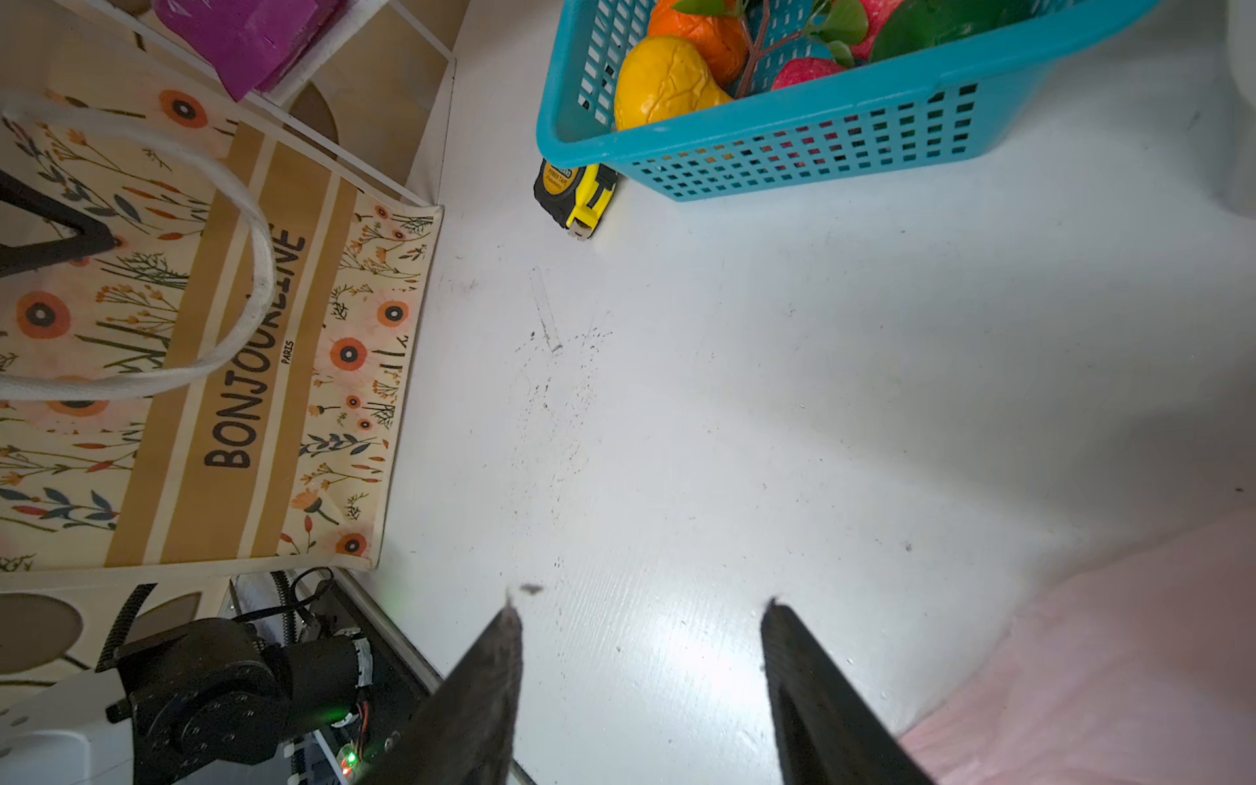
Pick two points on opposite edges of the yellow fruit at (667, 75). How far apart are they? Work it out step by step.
Real size ≈ 5.4 cm
Opposite edges: (616, 88), (707, 65)
Size in pixels = √((707 − 616)² + (88 − 65)²) = 94 px
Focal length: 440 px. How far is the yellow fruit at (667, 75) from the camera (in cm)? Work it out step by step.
Depth = focal length × real size ÷ size in pixels = 440 × 5.4 ÷ 94 = 25.3 cm
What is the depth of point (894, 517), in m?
0.22
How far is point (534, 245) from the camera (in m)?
0.40
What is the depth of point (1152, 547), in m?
0.17
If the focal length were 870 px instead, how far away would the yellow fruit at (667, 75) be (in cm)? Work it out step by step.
Depth = focal length × real size ÷ size in pixels = 870 × 5.4 ÷ 94 = 50.0 cm
